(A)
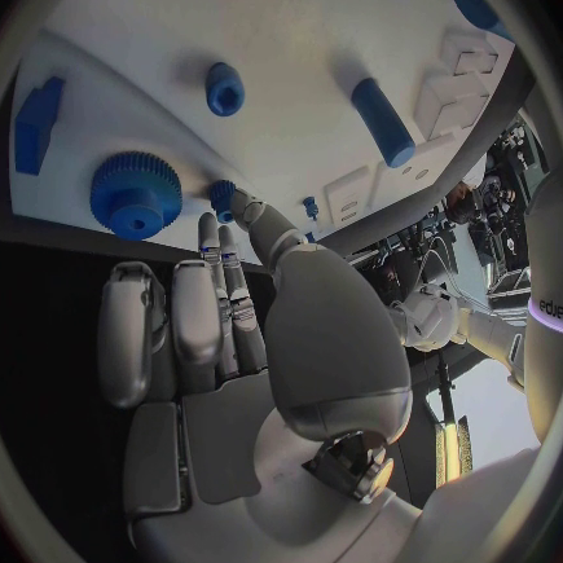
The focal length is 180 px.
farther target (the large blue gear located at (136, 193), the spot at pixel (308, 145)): the spot at pixel (308, 145)
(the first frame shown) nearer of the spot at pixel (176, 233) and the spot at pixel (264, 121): the spot at pixel (264, 121)
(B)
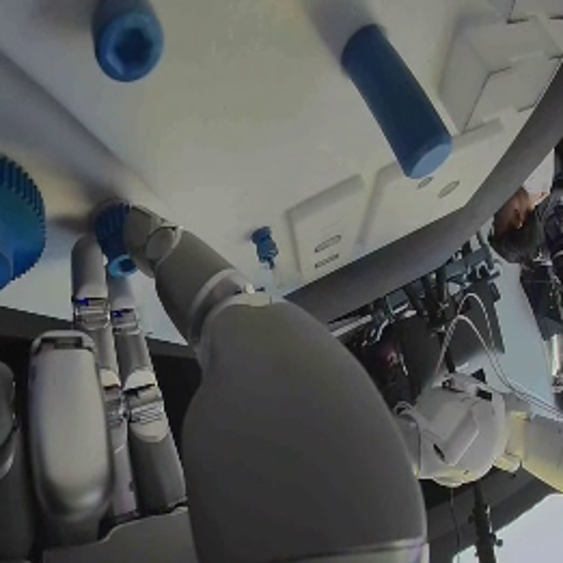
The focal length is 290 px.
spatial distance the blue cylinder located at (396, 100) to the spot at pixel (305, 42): 0.029 m
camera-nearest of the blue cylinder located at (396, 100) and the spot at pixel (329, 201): the blue cylinder located at (396, 100)
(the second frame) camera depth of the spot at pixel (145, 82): 0.068 m
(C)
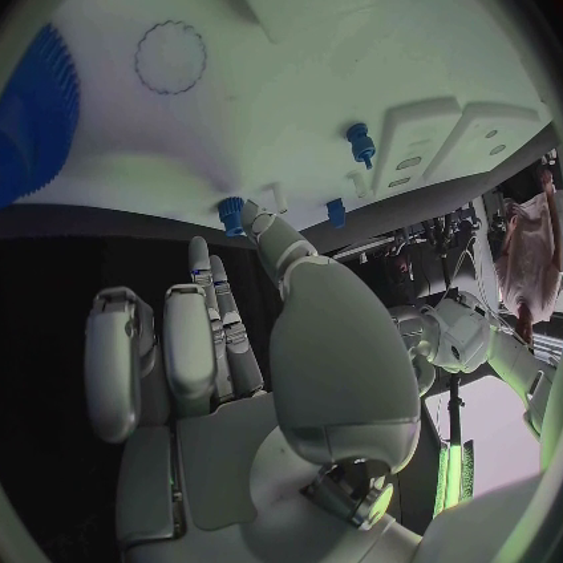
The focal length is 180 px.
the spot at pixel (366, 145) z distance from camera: 0.090 m
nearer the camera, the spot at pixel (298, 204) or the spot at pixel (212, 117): the spot at pixel (212, 117)
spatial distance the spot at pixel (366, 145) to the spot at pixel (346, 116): 0.019 m
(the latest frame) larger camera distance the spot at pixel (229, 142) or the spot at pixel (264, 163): the spot at pixel (264, 163)
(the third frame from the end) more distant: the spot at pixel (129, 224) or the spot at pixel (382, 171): the spot at pixel (382, 171)
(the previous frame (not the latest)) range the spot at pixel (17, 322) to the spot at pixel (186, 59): 0.181 m
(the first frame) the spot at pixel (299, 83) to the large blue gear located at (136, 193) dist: 0.095 m
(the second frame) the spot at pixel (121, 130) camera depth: 0.076 m
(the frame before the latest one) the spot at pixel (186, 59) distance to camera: 0.069 m
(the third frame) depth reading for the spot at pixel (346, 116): 0.081 m
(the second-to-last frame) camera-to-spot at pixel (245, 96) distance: 0.089 m
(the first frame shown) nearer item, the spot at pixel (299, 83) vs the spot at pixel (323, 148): the spot at pixel (299, 83)
